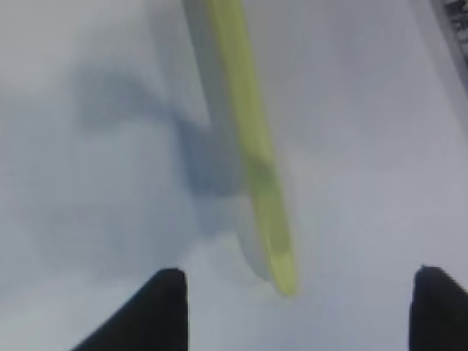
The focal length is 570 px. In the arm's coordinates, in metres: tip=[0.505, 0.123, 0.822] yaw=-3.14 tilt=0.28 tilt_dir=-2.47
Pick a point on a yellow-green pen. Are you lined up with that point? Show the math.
Yellow-green pen: at (262, 189)
Spot straight below the gripper: (265, 241)
Error right in the image ~ -0.001 m
Error up in the image ~ 0.014 m
Image right, in the arm's axes = (cos(yaw), sin(yaw)) = (cos(-3.14), sin(-3.14)) = (-1.000, -0.002)
Image up, in the arm's axes = (-sin(yaw), cos(yaw)) = (0.002, -1.000)
Move = error right * image right + error up * image up = -0.001 * (-1.000, -0.002) + 0.014 * (0.002, -1.000) = (0.001, -0.014) m
Target = tip + move = (0.505, 0.123) + (0.001, -0.014) = (0.506, 0.109) m
Length of the move = sqrt(0.001**2 + (-0.014)**2) = 0.014 m
Lined up (within 0.02 m)? 0.014 < 0.02, so yes
